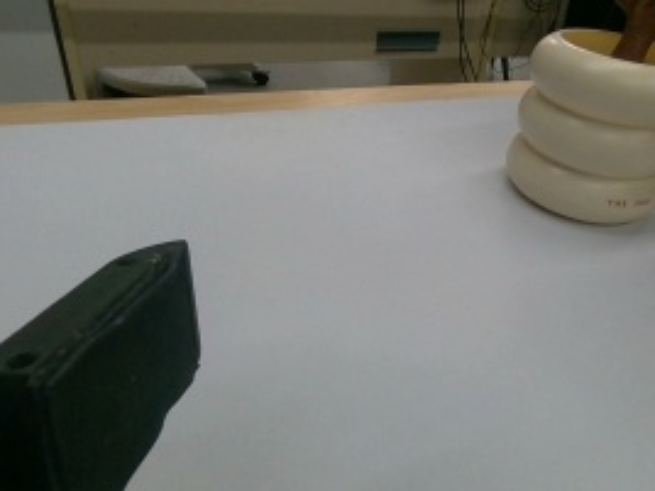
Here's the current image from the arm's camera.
Q: What's the camera depth reading for the point near x=604, y=128?
A: 10.8 in
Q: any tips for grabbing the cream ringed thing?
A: Grip it gently around the rings and keep it upright, since something brown is sticking out of the top.
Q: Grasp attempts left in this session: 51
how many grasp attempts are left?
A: 51 attempts
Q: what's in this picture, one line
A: A wrist-camera view of a white tabletop with a cream ringed container at the upper right and a dark gripper finger at the lower left.
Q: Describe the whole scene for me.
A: A mostly empty white surface with a light wood edge fills the view, with a cream object of stacked rings at the upper right and something brown sticking out of its top. A dark gripper finger comes in from the lower left. Behind the table there's a beige panel, some hanging cables and part of a grey base with a caster.
